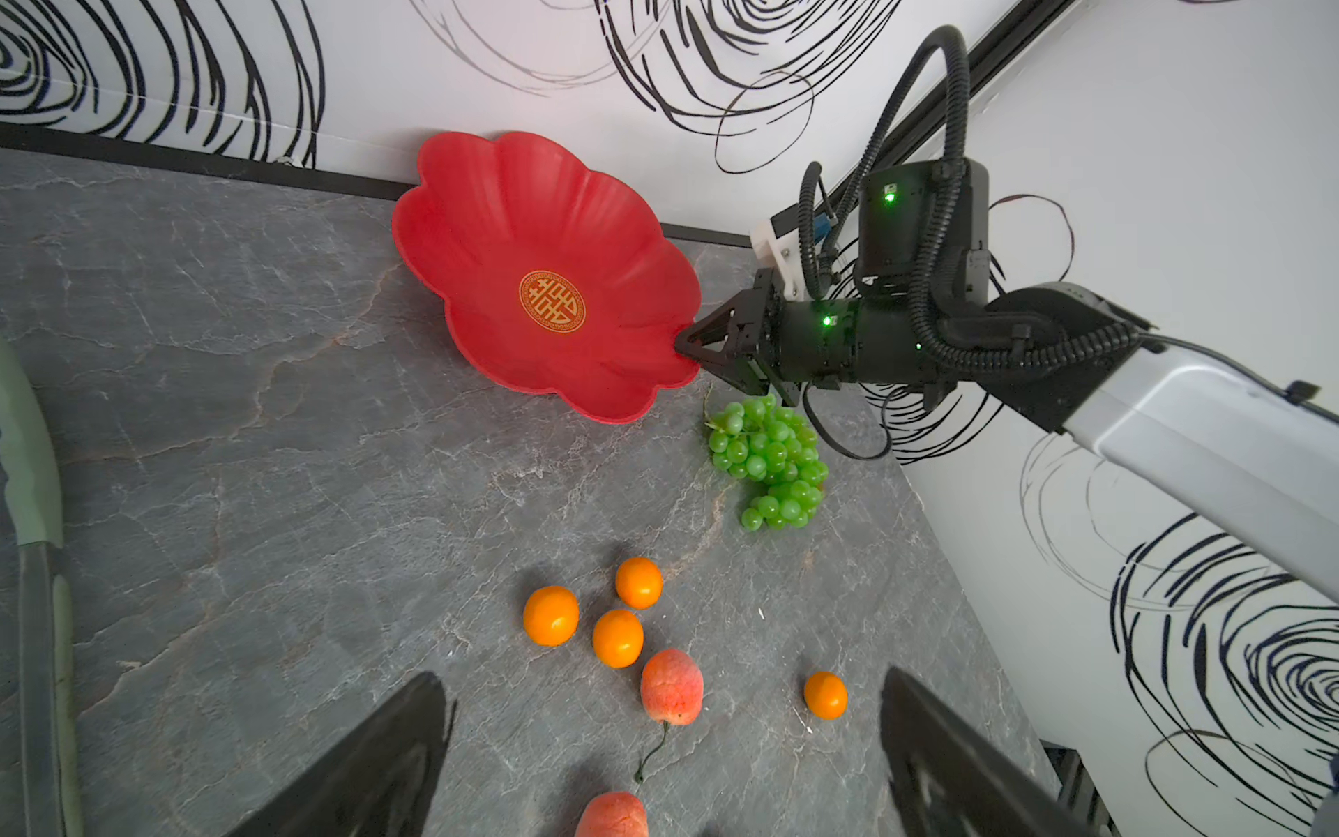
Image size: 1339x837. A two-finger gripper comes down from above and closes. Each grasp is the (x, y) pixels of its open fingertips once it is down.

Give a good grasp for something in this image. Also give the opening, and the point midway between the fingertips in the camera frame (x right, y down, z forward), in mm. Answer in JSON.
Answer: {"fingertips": [[603, 685], [616, 598]], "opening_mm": 51, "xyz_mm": [-37, 134, 312]}

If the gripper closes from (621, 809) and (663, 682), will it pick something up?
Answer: No

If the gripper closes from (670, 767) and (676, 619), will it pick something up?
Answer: Yes

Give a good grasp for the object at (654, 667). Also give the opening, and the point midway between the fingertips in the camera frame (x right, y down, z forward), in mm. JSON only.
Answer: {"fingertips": [[658, 624], [666, 756]], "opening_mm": 73, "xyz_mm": [-2, 164, 314]}

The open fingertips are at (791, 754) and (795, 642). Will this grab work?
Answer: No

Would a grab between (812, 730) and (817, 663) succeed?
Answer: Yes

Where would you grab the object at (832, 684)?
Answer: [[810, 659], [820, 734]]

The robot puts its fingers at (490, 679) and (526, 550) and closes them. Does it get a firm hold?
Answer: No

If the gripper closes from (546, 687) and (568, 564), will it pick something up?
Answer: Yes

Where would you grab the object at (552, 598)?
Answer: [[532, 574], [557, 665]]

